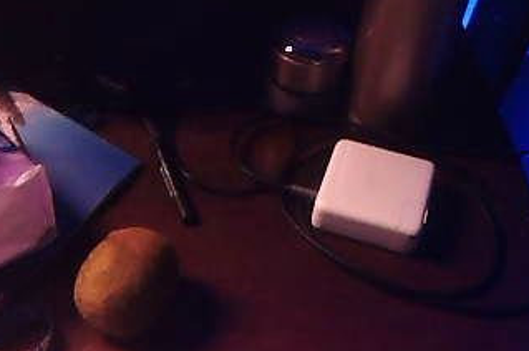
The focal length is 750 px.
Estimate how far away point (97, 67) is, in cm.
63.3
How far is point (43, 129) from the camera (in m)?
0.577
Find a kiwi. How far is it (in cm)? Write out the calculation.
Location: (125, 282)
Edges: (96, 332), (162, 234)
Span in the image = sqrt((162 - 96)**2 + (332 - 234)**2) = 118 px
True span ~ 7.3 cm
Depth = focal length * true span / span in the image = 750 * 7.3 / 118 = 46.4 cm
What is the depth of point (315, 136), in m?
0.619
